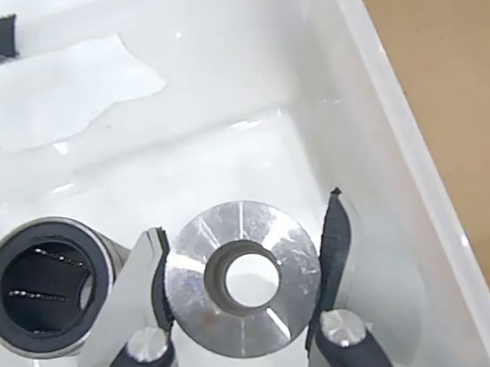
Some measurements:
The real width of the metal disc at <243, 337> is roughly 3.8 centimeters.
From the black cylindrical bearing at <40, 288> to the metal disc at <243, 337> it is 11.6 centimeters.
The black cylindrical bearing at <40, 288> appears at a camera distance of 18.2 centimeters.
